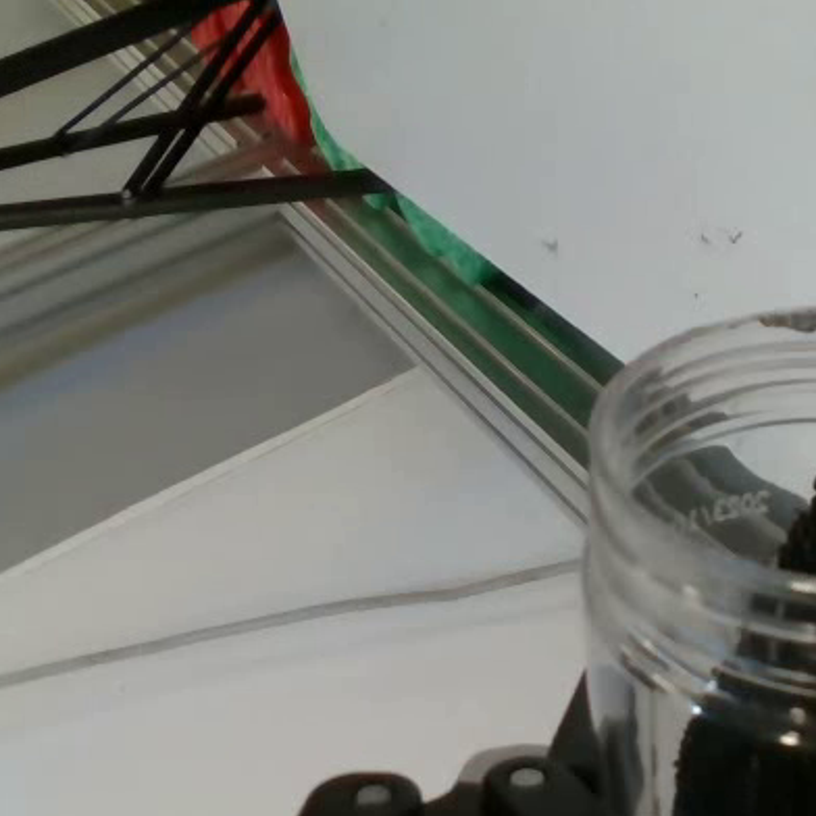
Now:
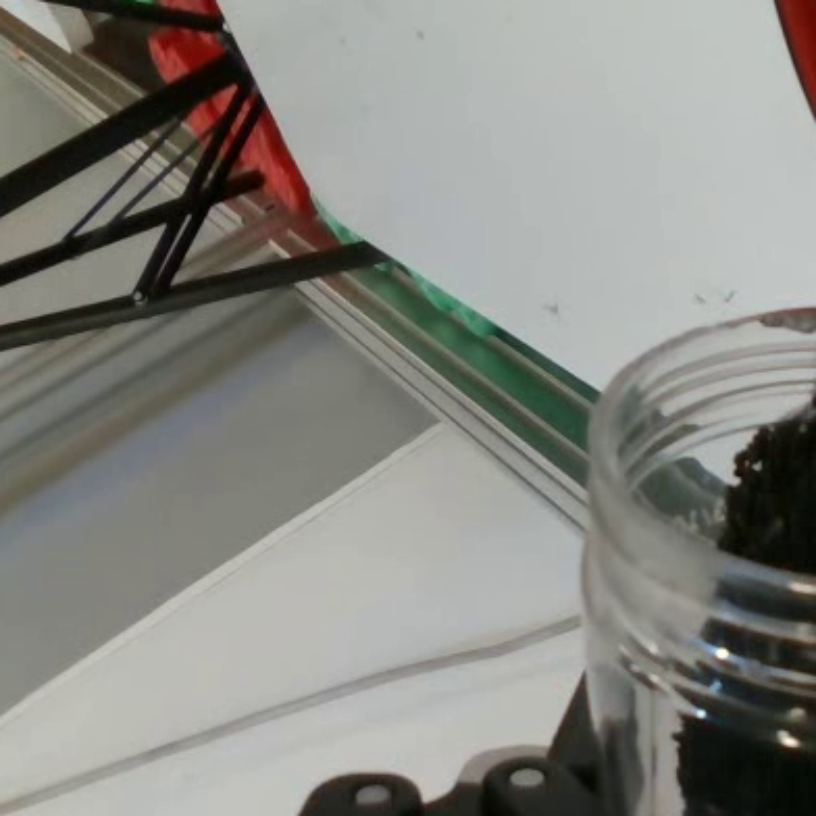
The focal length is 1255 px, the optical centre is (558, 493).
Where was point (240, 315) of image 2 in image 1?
[224, 238]
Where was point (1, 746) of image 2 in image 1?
out of view
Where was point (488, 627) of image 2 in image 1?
[443, 571]
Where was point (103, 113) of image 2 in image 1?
[97, 15]
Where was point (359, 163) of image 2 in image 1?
[371, 85]
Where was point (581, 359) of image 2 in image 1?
[575, 303]
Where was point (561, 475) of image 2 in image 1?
[534, 427]
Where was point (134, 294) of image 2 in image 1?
[123, 192]
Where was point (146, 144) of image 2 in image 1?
[143, 54]
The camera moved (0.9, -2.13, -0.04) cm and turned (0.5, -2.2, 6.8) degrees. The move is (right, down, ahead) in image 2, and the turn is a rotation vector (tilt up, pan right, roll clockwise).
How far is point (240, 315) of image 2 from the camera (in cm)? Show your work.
Match in image 1: (224, 238)
Lens distortion: small
Corrected for the turn = (224, 238) rotated by (-0.5, 2.2, -6.8) degrees = (249, 290)
Disparity in y = 290 − 315 = -25 px
Pixels from centre = 290 − 493 = -203 px
Depth = (focal length × move down − pixels from centre × move ahead) ÷ disparity = (1255 × (-2.13) − (-203) × (-0.04)) ÷ (-25) = (-2673.15 − 8.12) ÷ (-25) = -2681.27 ÷ (-25) = 107.3 cm
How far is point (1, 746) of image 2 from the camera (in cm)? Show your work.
Match in image 1: out of view, so can't triangulate
Depth by eye ≈ 82.1 cm
